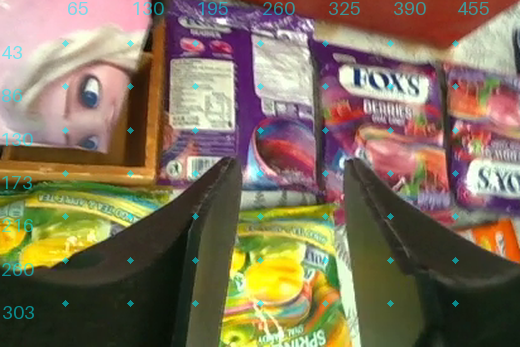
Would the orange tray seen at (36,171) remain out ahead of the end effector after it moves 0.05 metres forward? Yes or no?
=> yes
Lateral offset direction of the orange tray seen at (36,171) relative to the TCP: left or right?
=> Should be left.
